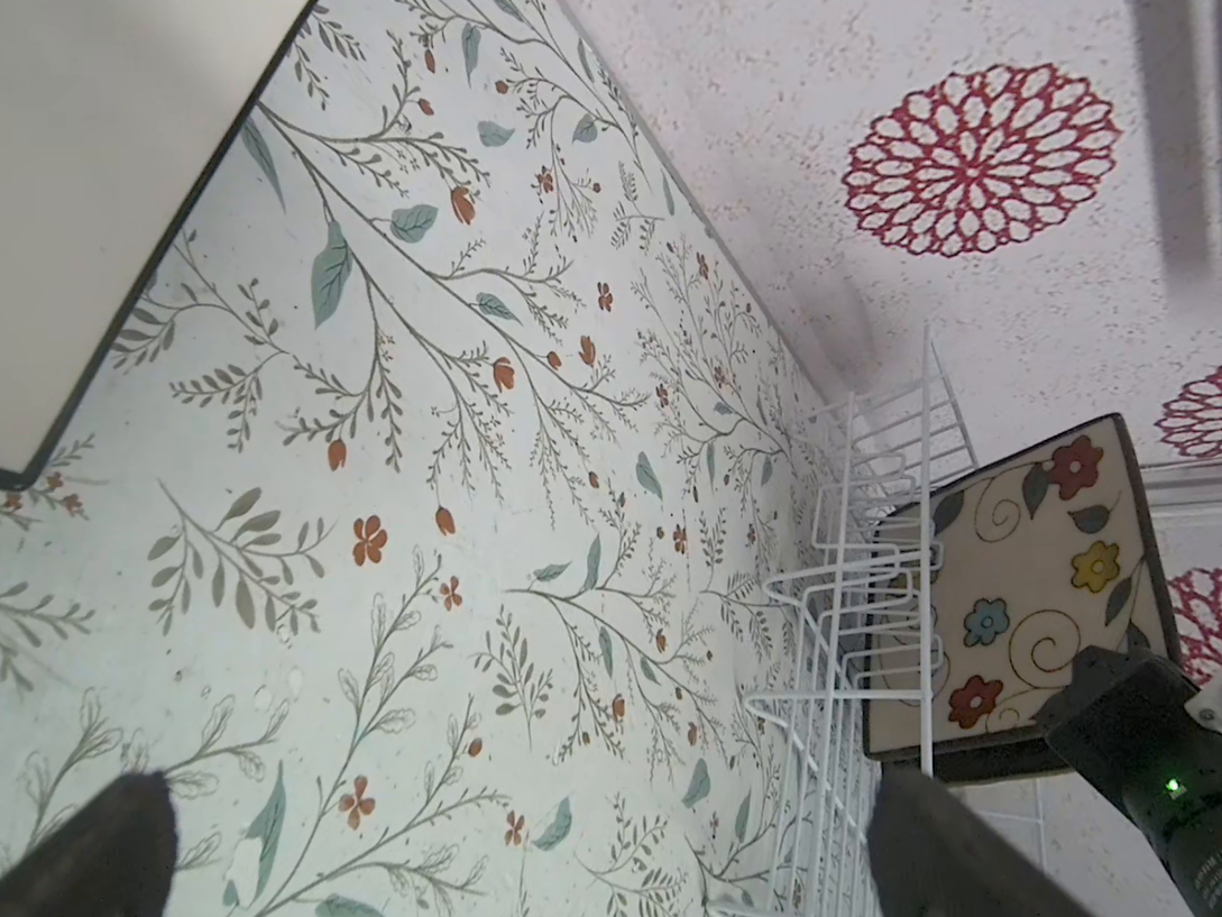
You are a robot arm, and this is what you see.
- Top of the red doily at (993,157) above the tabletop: 22.9 cm
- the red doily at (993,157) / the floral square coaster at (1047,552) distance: 26.2 cm
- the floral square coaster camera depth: 52.2 cm
